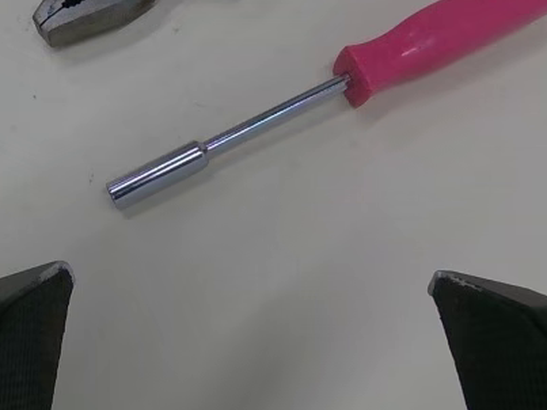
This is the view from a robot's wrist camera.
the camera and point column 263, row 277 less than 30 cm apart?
yes
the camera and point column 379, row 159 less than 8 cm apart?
no
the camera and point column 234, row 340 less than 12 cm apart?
no
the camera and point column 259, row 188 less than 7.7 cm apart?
no
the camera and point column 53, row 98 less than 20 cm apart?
yes
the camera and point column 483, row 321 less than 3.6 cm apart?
no
